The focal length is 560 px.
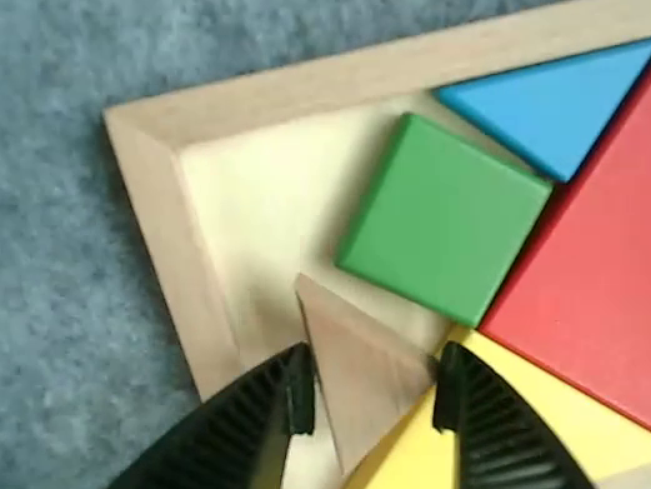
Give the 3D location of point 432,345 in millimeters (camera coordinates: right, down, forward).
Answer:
(25, 24, 130)

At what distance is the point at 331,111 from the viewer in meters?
0.115

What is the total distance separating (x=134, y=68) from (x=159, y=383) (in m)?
0.067

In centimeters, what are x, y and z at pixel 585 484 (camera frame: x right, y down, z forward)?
(3.8, 3.5, 8.1)

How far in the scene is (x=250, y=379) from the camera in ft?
0.345

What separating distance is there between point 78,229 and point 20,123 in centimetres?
2.3

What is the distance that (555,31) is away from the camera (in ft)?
0.362

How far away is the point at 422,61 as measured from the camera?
109mm

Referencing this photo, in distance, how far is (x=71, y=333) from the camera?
0.407ft

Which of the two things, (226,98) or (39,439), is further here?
(39,439)

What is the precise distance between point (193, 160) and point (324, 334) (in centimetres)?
4.3

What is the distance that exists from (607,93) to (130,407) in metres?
0.123

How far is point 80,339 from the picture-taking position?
12.5 centimetres

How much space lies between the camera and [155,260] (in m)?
0.115

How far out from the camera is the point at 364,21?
0.115m

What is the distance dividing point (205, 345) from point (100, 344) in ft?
0.079

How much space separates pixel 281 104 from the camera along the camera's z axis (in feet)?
0.356

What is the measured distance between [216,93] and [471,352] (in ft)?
0.233

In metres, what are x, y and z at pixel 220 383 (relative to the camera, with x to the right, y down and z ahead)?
(-0.023, 0.030, 0.122)
